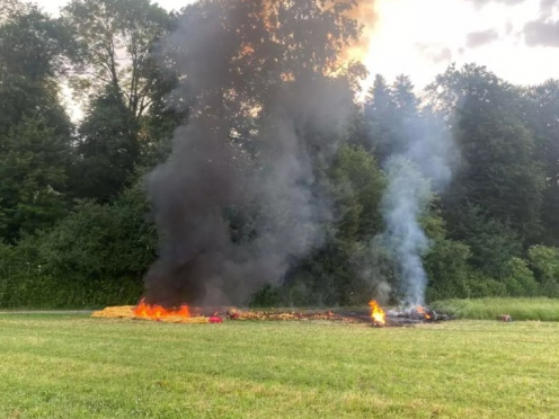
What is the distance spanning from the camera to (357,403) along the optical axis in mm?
6128

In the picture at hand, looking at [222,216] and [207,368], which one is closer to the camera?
[207,368]

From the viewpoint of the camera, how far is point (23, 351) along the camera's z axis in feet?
30.4

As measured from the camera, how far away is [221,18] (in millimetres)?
21623

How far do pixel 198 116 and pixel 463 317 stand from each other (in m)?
12.2

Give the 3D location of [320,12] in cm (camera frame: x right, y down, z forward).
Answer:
(179, -859, 2309)

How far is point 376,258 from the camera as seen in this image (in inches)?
866

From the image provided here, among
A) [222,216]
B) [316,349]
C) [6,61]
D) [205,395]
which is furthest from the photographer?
[6,61]

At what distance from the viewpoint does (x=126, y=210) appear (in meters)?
22.0

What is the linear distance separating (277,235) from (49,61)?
2015 cm

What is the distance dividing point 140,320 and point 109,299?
19.3 ft

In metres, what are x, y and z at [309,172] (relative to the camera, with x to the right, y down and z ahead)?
(1.23, -1.51, 21.85)

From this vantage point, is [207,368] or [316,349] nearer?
[207,368]

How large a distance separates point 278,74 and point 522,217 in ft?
72.2

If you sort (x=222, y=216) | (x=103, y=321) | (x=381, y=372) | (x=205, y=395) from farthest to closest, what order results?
(x=222, y=216) → (x=103, y=321) → (x=381, y=372) → (x=205, y=395)

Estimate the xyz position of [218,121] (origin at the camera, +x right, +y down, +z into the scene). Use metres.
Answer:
(-2.46, -3.54, 21.08)

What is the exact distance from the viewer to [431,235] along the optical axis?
24.2 meters

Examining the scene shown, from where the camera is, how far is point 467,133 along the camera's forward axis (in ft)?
116

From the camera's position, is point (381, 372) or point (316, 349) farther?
point (316, 349)

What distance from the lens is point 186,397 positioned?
632 cm

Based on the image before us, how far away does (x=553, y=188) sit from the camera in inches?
1548

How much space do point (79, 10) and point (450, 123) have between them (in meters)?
24.9

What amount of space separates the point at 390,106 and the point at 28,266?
78.2ft
